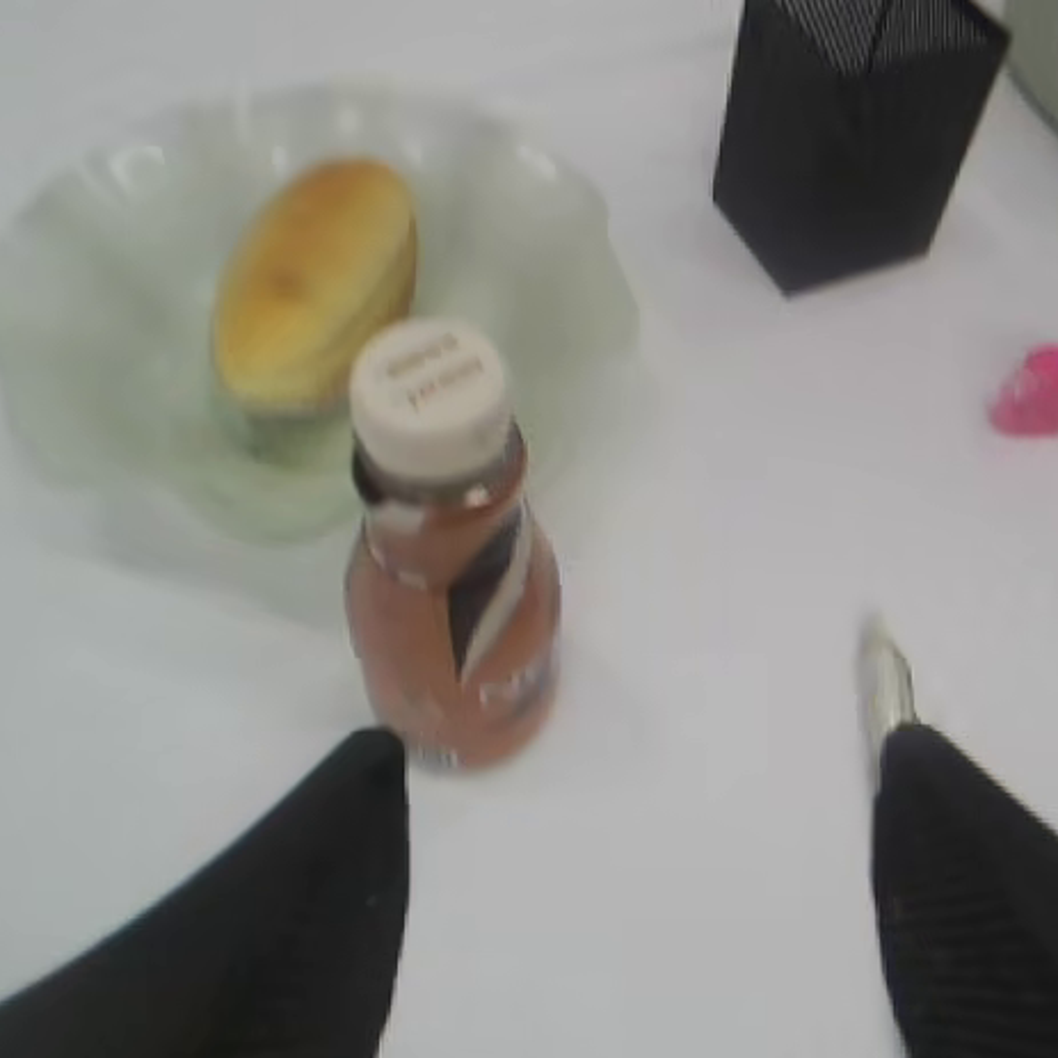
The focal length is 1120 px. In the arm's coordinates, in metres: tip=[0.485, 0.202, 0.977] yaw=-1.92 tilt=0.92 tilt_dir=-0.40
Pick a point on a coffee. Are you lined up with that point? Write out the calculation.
Coffee: at (449, 551)
Going straight down, the gripper lands at: (568, 1054)
Gap right in the image ≈ -0.035 m
Gap up in the image ≈ 0.086 m
Image right, in the arm's axes = (cos(yaw), sin(yaw)) = (cos(-1.92), sin(-1.92)) = (-0.342, -0.940)
Image up, in the arm's axes = (-sin(yaw), cos(yaw)) = (0.940, -0.342)
Move = gap right * image right + gap up * image up = -0.035 * (-0.342, -0.940) + 0.086 * (0.940, -0.342) = (0.093, 0.003) m
New position = tip + move = (0.485, 0.202) + (0.093, 0.003) = (0.578, 0.205) m
Distance to move = sqrt(0.093^2 + 0.003^2) = 0.093 m
Lined up (within 0.02 m)? 0.093 >= 0.02, so no
